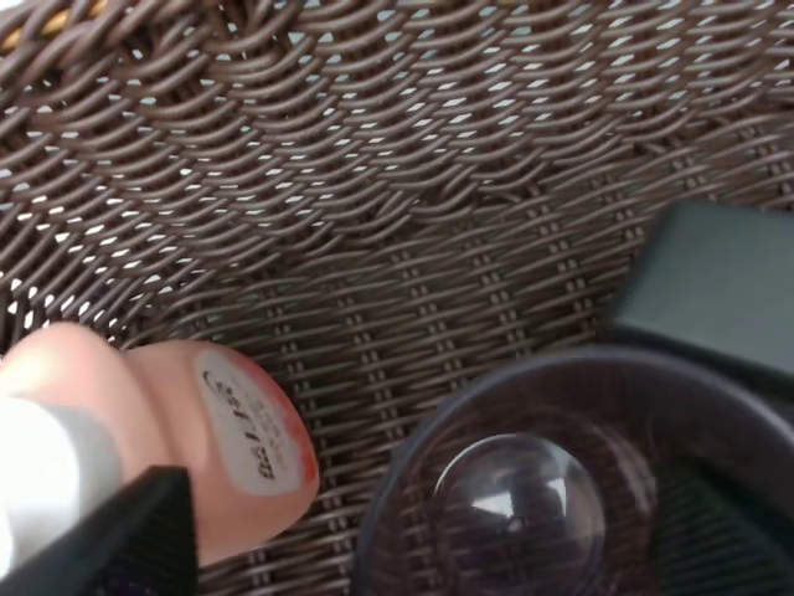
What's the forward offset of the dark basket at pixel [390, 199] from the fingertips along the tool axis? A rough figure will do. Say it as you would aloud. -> Eleven centimetres.
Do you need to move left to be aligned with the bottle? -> Yep.
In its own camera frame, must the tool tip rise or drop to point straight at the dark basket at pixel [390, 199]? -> Up.
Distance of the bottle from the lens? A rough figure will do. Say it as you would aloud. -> Eleven centimetres.
